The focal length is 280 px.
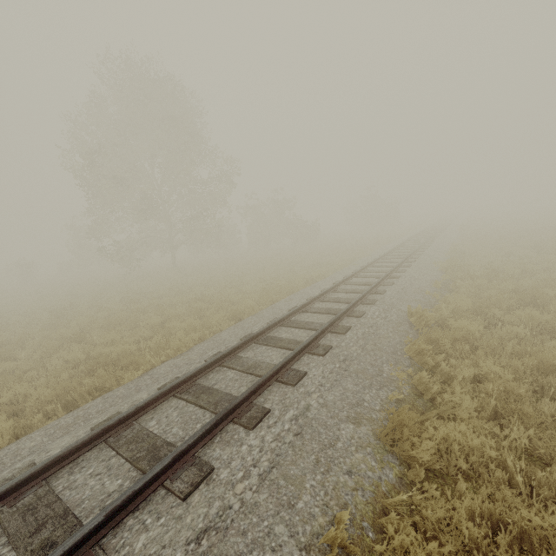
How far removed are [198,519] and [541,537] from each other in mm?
3506

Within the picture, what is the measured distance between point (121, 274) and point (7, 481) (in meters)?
26.8

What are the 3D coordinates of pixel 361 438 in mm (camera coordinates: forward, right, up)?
(4047, 1220, -2333)

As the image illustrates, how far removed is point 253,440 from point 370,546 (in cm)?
178

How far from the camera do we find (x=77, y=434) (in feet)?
15.1

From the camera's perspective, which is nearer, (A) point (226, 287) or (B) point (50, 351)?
(B) point (50, 351)

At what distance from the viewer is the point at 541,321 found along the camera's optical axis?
6.78m

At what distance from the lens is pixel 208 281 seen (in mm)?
17750

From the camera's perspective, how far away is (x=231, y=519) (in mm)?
3072

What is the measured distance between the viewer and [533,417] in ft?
13.5

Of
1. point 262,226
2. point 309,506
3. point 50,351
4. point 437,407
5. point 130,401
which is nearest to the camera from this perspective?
point 309,506

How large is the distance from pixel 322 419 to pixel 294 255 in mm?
21757

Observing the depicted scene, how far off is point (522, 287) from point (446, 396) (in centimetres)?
767

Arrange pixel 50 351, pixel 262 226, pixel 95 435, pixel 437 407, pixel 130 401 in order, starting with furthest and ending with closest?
1. pixel 262 226
2. pixel 50 351
3. pixel 130 401
4. pixel 437 407
5. pixel 95 435

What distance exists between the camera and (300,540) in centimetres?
283

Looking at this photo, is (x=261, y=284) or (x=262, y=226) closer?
(x=261, y=284)

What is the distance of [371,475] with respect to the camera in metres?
3.56

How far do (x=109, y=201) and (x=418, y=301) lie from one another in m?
24.0

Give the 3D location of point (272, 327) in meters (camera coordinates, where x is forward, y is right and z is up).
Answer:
(7.91, -0.16, -1.42)

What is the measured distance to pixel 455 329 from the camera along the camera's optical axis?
23.3 ft

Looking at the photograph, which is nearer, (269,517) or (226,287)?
(269,517)
